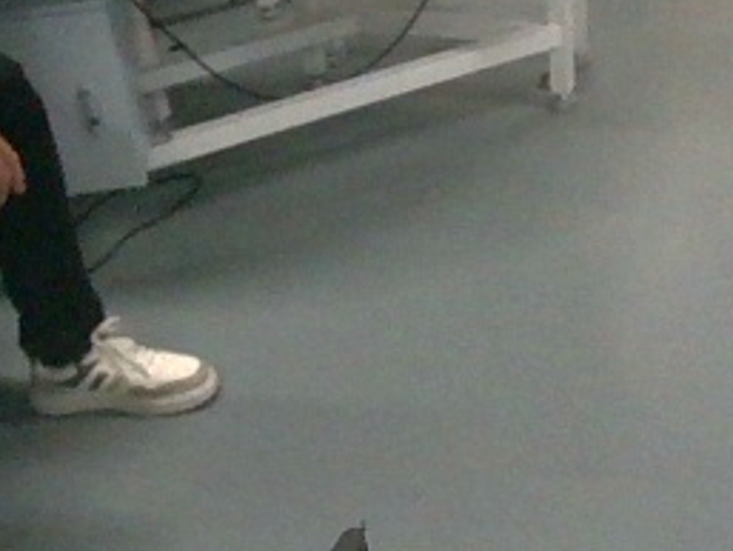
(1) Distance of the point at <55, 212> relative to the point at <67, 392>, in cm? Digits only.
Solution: 28.6
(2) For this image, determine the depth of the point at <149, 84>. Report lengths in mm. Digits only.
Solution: 2221
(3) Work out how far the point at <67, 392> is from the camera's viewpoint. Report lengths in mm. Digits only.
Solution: 1656
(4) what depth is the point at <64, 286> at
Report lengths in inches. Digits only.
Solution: 61.6
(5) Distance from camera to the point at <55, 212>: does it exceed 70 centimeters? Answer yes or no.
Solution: yes
